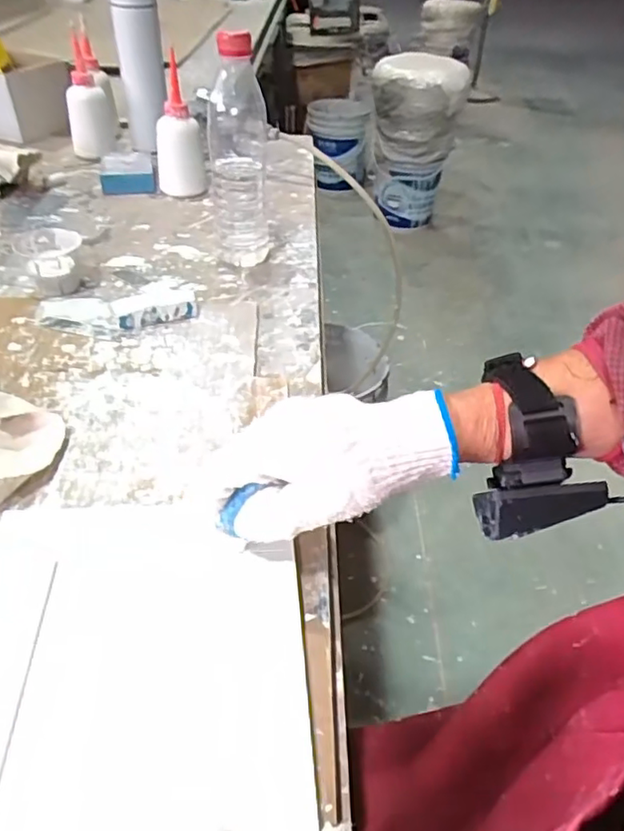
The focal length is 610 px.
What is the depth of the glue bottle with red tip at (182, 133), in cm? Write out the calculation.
Edges: (170, 48), (192, 197)
True size ≈ 19.5 cm
Apparent size = √((192 - 170)² + (197 - 48)²) = 151 px
Distance from the camera = focal length · true size / apparent size = 610 · 19.5 / 151 = 78.8 cm
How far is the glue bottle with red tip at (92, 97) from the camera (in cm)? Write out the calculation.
Edges: (74, 30), (93, 161)
True size ≈ 19.3 cm
Apparent size = √((93 - 74)² + (161 - 30)²) = 132 px
Distance from the camera = focal length · true size / apparent size = 610 · 19.3 / 132 = 89.2 cm
